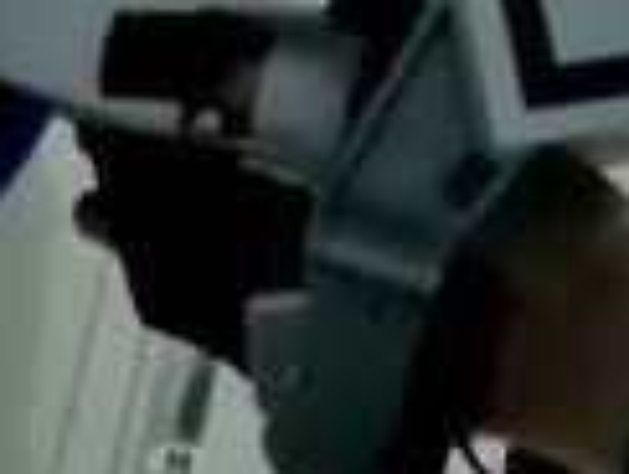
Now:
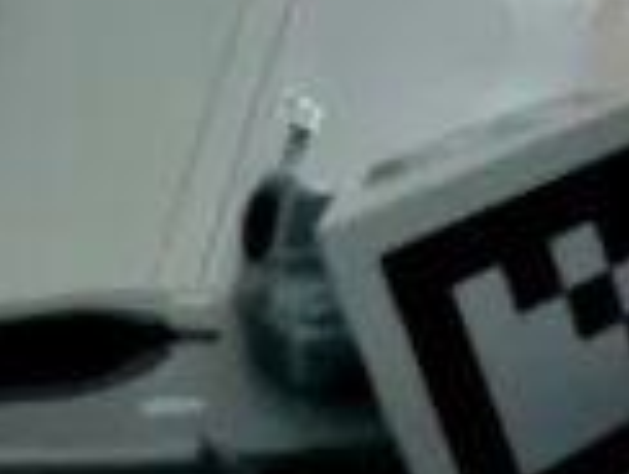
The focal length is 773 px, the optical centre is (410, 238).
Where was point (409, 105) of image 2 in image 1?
hidden
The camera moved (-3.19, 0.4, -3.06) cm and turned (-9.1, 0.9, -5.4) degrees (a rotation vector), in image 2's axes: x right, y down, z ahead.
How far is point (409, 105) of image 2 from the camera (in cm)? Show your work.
Match in image 1: hidden, so can't triangulate
Depth ≈ 48.3 cm
